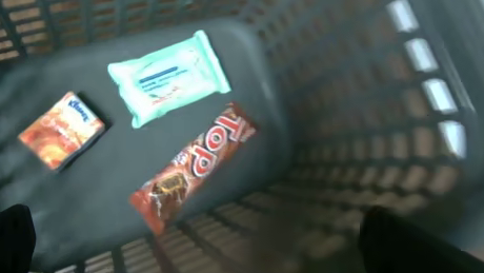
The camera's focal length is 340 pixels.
Leave the rightmost of the two items and take the other. Which one gets taken, the chocolate bar at (194, 167) or the tissue pack at (62, 129)?
the tissue pack

If you tore the picture into two strips with a vertical tear separating the tissue pack at (62, 129) from the chocolate bar at (194, 167), which strip would the tissue pack at (62, 129) be on, the right or left strip?
left

